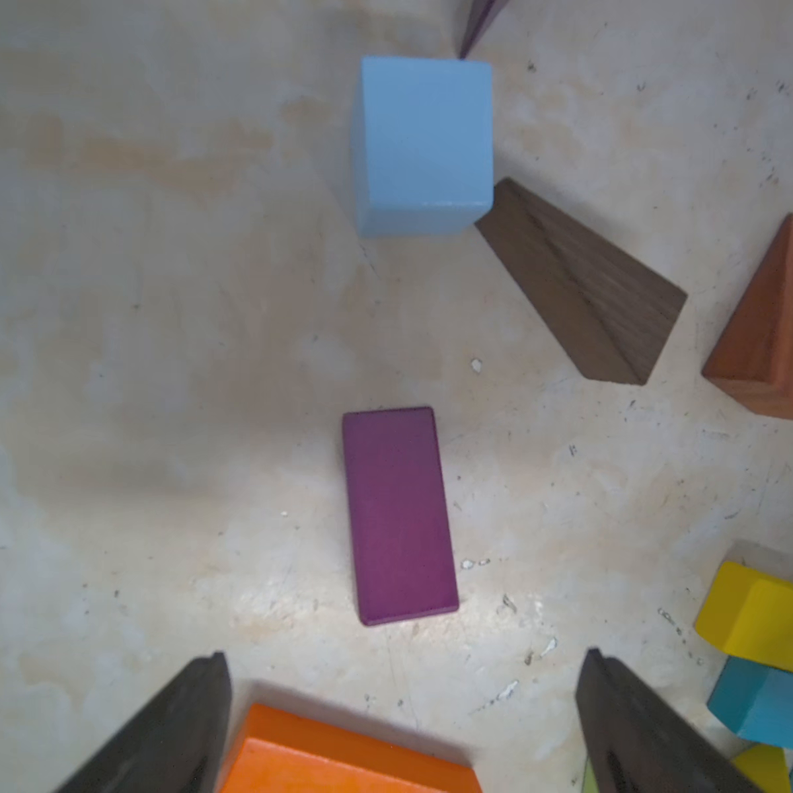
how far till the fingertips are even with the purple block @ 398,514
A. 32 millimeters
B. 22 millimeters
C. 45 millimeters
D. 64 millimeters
C. 45 millimeters
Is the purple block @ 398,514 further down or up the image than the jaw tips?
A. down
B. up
B. up
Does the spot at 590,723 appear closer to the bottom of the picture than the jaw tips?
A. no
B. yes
B. yes
